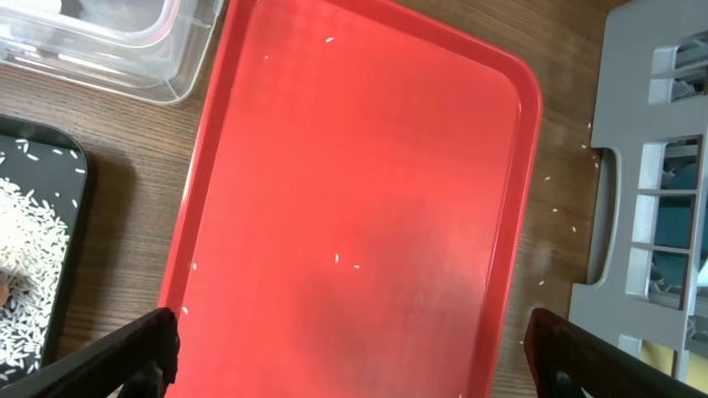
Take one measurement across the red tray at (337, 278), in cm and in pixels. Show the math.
True size ≈ 29.7 cm
Edges: (187, 181), (517, 242)
Size in the image = sqrt((517 - 187)^2 + (242 - 181)^2) = 336 px
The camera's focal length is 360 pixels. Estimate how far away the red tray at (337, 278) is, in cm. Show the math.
Depth = focal length * true size / size in the image = 360 * 29.7 / 336 = 31.8 cm
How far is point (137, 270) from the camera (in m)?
0.26
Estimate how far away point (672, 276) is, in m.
0.32
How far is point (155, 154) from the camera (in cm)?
26.4
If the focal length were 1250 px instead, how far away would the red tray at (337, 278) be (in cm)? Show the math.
Depth = focal length * true size / size in the image = 1250 * 29.7 / 336 = 110.5 cm
